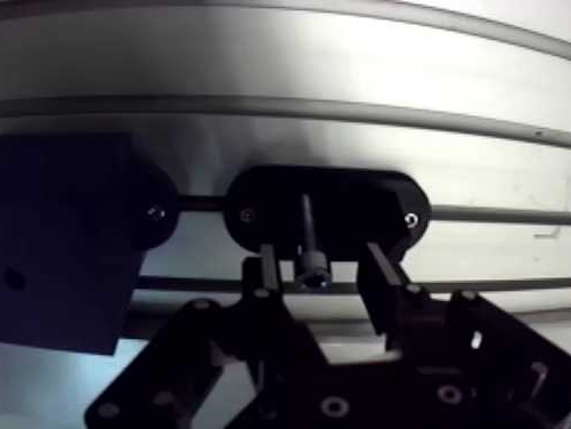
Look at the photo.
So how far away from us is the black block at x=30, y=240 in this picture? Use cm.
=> The black block at x=30, y=240 sits about 13.7 centimeters away.
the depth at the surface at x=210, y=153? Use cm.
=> Depth: 20.2 centimeters.
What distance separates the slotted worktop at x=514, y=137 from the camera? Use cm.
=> Maybe 21.5 centimeters.
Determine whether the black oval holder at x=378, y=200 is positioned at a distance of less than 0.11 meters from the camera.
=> no
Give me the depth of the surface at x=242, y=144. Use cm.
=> Roughly 20.1 centimeters.
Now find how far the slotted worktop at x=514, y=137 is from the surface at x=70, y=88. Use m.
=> I get 0.229 meters.
